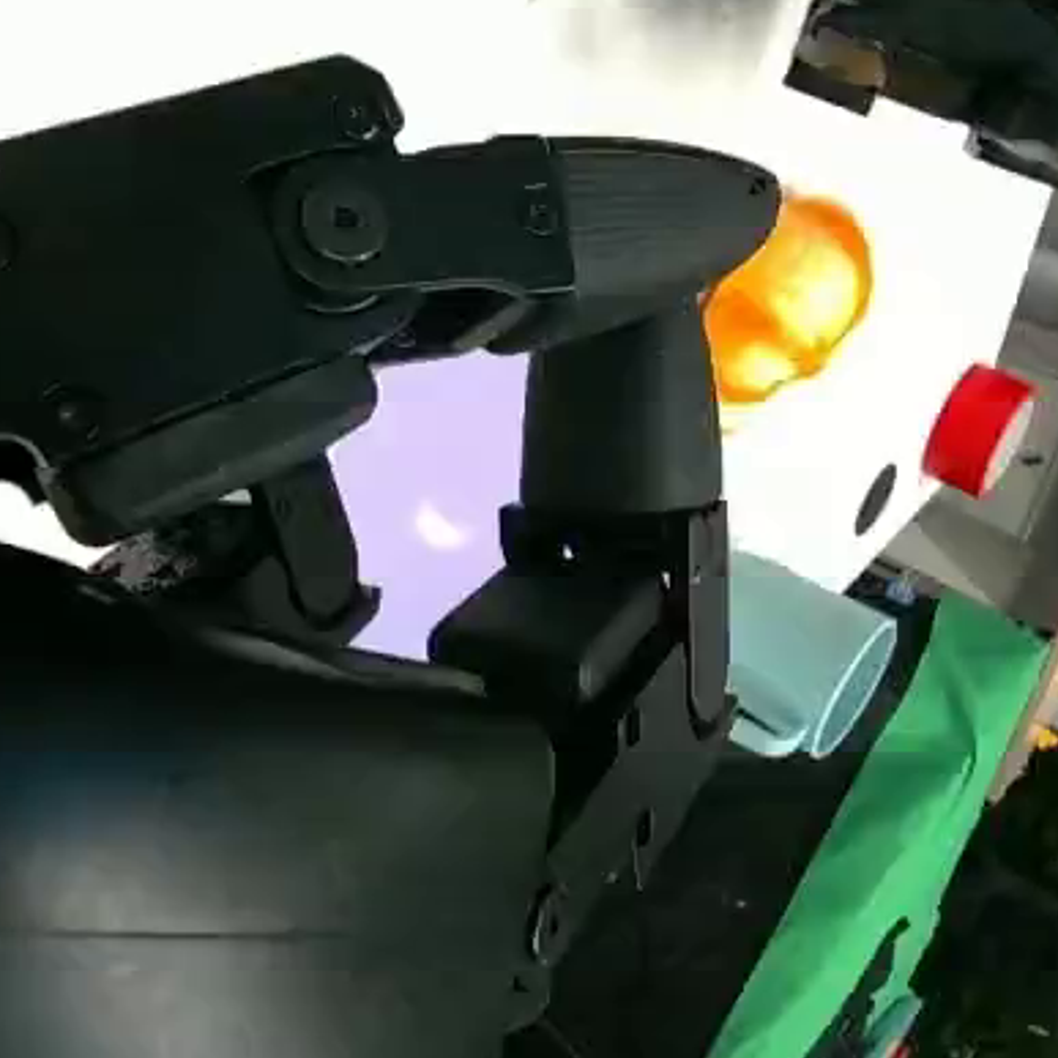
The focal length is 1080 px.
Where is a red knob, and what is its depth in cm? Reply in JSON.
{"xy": [977, 430], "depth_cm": 80.5}
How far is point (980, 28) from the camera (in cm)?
28.3
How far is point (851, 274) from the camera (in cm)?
44.0
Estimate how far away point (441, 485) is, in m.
0.326
